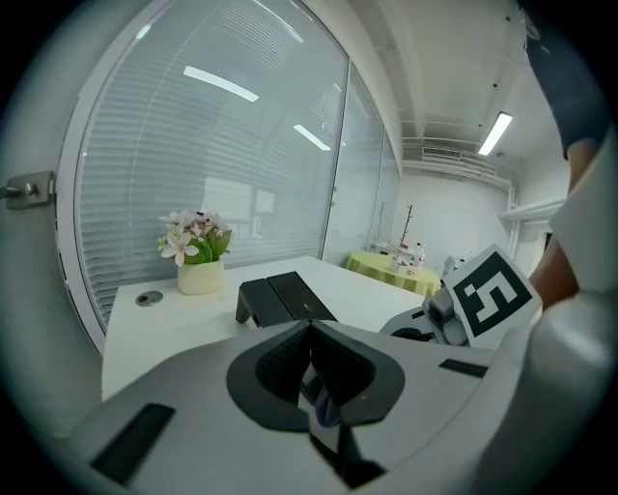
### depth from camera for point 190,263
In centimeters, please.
27.7

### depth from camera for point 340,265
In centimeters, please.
125.6

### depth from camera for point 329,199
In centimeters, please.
88.6

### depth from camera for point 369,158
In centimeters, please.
124.3

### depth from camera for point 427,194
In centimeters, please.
267.6

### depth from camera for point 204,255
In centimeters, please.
31.0

